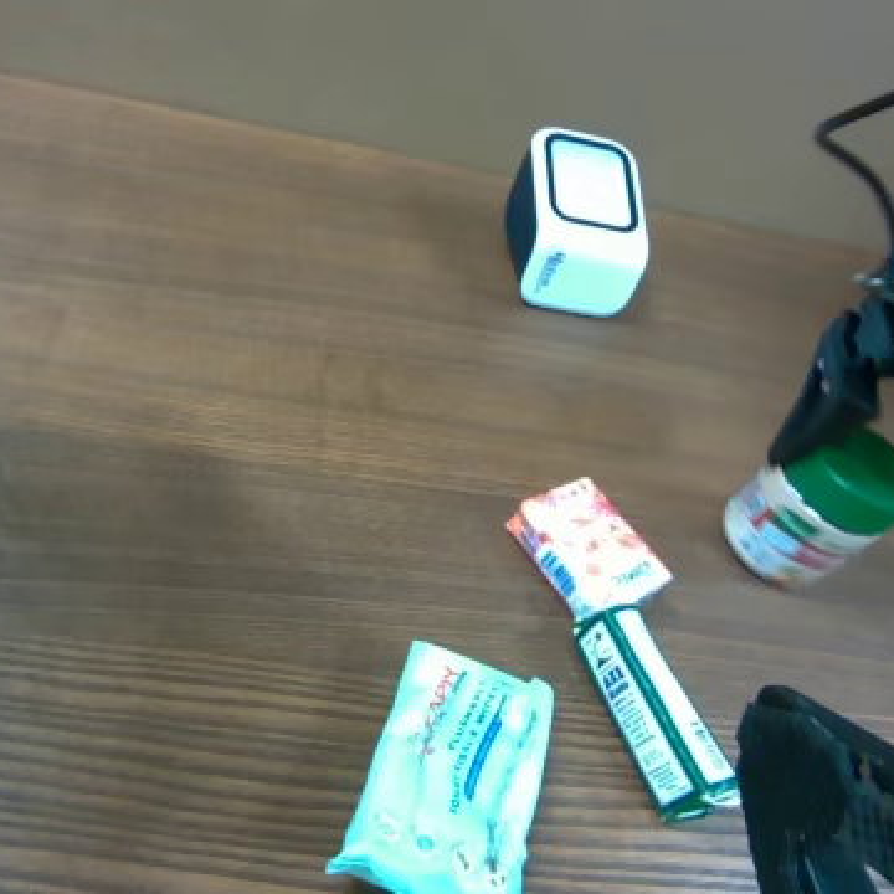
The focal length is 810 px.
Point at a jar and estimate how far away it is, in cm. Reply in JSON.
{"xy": [815, 507], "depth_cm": 42.9}
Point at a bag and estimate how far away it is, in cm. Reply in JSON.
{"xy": [435, 840], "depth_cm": 30.7}
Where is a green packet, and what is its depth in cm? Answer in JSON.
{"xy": [689, 778], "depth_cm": 35.3}
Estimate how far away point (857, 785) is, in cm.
7.4
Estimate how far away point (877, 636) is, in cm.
46.9
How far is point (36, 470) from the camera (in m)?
0.41
